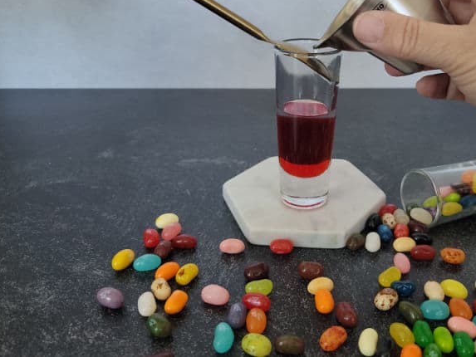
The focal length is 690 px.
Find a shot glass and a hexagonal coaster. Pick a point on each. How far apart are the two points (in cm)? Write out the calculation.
Shot glass: pixel (305, 123), depth: about 40.5 cm
Hexagonal coaster: pixel (301, 223), depth: about 41.4 cm
Offset across the image: about 6.0 cm
Depth offset = 41.4 - 40.5 = 0.9 cm
Straight-line distance = sqrt(offset across the image^2 + depth offset^2) = sqrt(6.0^2 + 0.9^2) = 6.1 cm
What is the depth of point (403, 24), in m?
0.33
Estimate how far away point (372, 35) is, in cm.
32.4
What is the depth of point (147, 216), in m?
0.44
